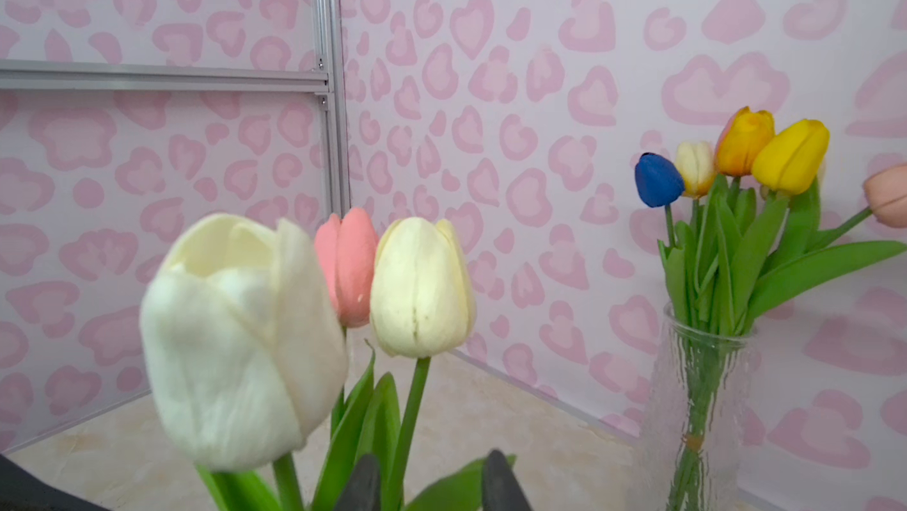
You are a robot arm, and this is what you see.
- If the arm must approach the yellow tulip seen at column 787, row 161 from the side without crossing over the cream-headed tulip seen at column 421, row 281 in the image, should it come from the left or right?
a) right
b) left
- a
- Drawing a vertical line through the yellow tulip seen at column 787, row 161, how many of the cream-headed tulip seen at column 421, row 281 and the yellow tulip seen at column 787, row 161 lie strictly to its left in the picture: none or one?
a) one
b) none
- a
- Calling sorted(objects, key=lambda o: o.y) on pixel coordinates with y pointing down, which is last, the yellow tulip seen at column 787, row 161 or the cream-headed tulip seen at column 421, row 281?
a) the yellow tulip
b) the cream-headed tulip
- b
